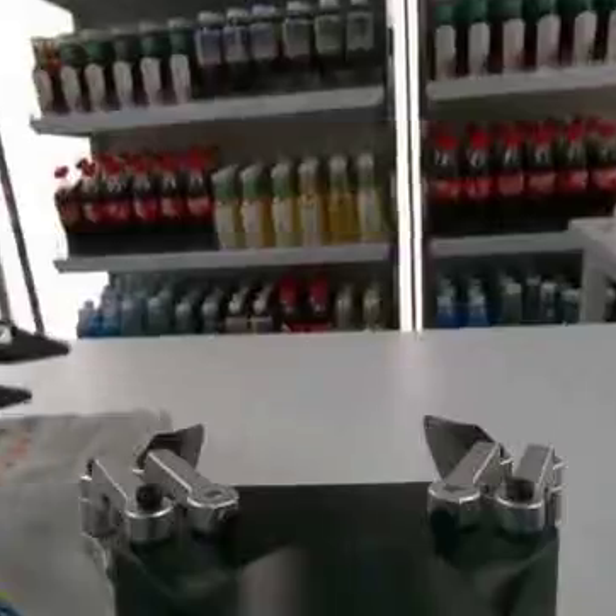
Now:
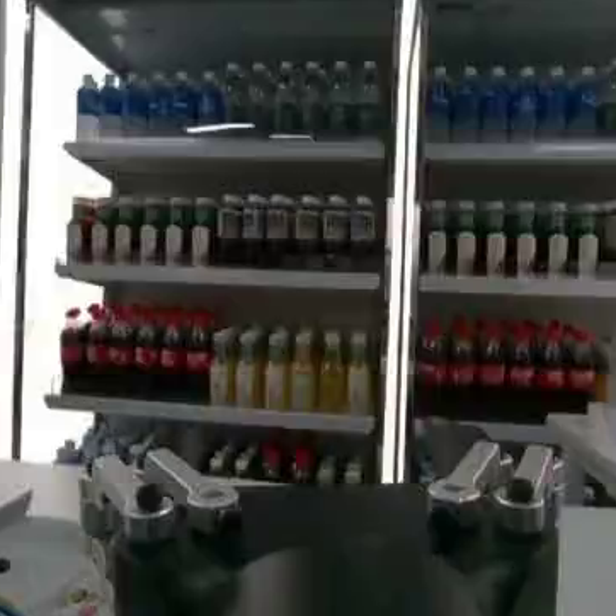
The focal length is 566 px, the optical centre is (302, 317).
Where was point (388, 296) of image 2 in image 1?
[394, 110]
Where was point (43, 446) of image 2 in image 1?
[63, 311]
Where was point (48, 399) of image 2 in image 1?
[57, 263]
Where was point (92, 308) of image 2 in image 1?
[81, 164]
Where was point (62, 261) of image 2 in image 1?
[36, 115]
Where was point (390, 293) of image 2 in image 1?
[395, 106]
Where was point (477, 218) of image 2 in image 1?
[490, 4]
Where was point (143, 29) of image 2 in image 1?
out of view
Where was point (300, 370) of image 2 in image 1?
[307, 202]
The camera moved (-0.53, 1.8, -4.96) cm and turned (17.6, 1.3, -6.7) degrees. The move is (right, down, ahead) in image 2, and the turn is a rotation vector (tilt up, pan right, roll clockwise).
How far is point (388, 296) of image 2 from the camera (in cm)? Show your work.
Same point in image 1: (394, 110)
Lens distortion: small
With the camera's turn undone = (394, 110) rotated by (-17.6, -1.3, 6.7) degrees = (388, 303)
Disparity in y = 303 - 296 = 7 px, too small to triangulate
Depth by eye ≈ 129.5 cm
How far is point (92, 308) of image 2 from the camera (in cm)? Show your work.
Same point in image 1: (81, 164)
Lens distortion: small
With the camera's turn undone = (81, 164) rotated by (-17.6, -1.3, 6.7) degrees = (84, 316)
Disparity in x = 84 - 92 = -8 px, too small to triangulate
Depth by eye ≈ 167.5 cm
